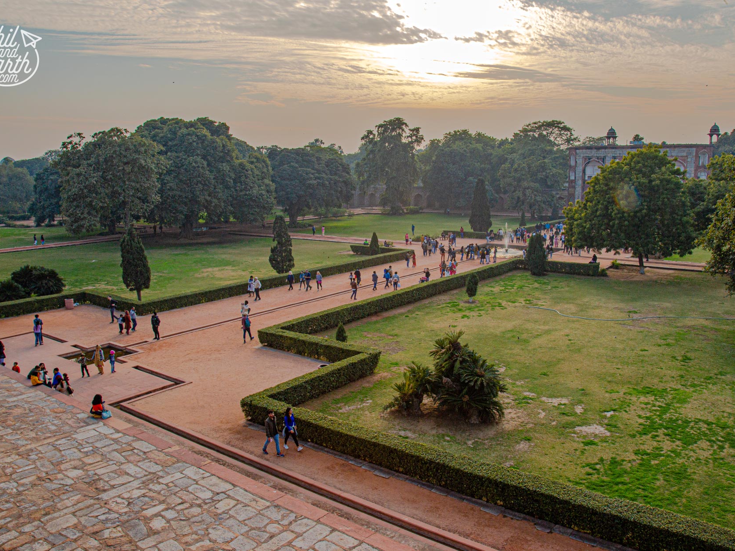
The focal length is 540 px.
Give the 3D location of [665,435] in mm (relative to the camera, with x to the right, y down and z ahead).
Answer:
(7265, 3890, 13074)

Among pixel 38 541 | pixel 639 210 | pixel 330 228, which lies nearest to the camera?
pixel 38 541

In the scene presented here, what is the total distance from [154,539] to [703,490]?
1056cm

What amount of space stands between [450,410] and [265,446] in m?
4.97

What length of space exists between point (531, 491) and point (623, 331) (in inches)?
561

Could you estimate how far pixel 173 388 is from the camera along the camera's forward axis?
16596 mm

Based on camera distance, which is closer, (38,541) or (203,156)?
(38,541)

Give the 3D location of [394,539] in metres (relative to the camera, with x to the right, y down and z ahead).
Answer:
(0.48, 4.67, 9.56)

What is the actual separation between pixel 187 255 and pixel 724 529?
41679mm

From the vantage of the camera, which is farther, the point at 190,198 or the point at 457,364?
the point at 190,198

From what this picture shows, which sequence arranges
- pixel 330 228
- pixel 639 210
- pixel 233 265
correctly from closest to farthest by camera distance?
1. pixel 639 210
2. pixel 233 265
3. pixel 330 228

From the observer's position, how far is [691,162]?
65381mm

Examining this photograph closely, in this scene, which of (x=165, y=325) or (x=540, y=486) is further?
(x=165, y=325)

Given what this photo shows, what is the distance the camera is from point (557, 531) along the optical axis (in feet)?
31.4

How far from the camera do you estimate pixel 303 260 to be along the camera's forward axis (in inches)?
1636

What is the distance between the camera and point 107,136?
150 ft

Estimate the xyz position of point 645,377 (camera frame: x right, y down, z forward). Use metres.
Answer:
(8.70, 3.20, 16.83)

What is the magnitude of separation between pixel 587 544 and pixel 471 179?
73100 millimetres

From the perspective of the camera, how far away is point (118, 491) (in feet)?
36.5

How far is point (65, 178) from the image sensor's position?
1758 inches

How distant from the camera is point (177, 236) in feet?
182

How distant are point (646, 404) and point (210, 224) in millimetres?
55469

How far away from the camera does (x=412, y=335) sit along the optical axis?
2204 cm
